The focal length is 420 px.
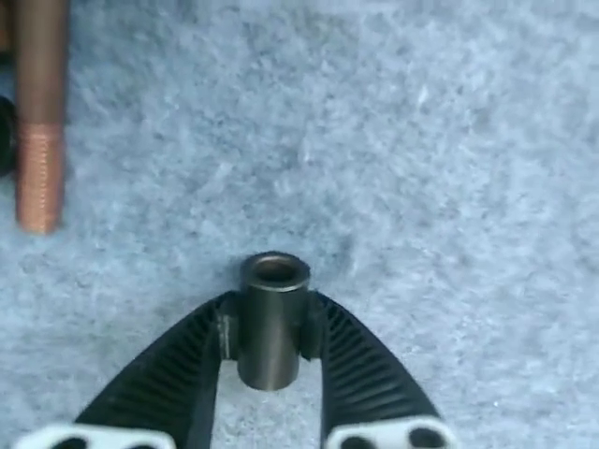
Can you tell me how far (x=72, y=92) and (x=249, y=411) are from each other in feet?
0.374

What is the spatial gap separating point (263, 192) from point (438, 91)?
50mm

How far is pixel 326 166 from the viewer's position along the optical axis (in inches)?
4.25

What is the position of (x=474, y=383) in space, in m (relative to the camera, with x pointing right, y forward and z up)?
(0.055, 0.139, -0.053)

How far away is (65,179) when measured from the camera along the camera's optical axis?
0.111 m

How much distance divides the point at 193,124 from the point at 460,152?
0.067 m

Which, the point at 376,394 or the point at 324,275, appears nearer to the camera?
the point at 376,394

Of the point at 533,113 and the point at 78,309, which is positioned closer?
the point at 533,113

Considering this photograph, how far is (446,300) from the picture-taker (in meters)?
0.125

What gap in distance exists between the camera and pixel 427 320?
0.423 feet

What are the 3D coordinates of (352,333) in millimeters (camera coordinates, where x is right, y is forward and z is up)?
(11, 106, -27)

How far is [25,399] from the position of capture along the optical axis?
0.478 ft

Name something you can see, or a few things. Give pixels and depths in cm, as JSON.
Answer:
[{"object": "copper bolt", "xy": [38, 112], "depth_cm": 9.5}, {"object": "desk", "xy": [450, 140], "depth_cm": 10.4}, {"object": "dark sleeve", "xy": [274, 322], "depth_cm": 10.9}]

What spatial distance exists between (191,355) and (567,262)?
10.3 centimetres

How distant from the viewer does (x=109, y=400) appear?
0.274 ft

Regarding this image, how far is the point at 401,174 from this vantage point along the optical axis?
10.8cm

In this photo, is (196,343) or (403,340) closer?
(196,343)

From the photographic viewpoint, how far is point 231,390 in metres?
0.145
